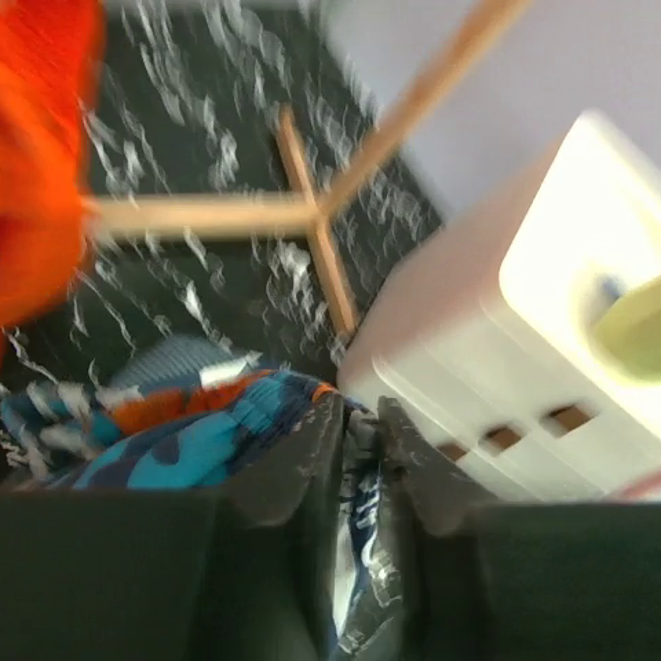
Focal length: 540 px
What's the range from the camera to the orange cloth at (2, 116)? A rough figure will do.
Approximately 16 centimetres.
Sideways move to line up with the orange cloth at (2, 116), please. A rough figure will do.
Left: 11 centimetres.
